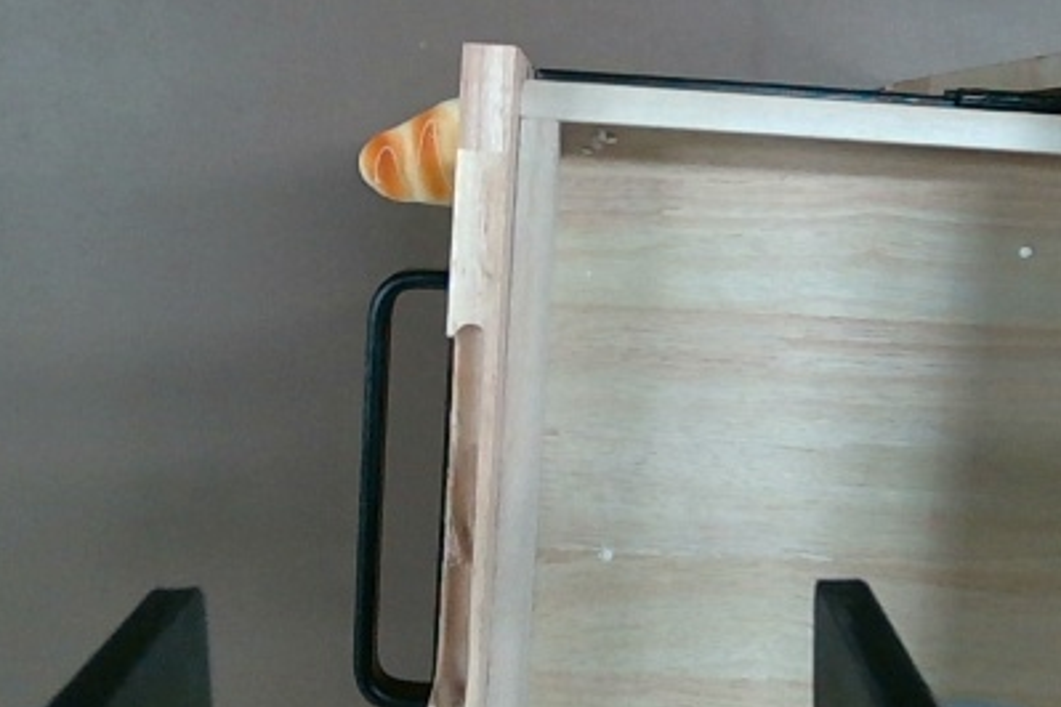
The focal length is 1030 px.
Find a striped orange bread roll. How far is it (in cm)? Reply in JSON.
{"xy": [402, 160], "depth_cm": 59.5}
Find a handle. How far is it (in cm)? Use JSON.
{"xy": [392, 692], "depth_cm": 39.0}
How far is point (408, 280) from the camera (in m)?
0.367
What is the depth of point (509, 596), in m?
0.369
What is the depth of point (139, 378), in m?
0.639
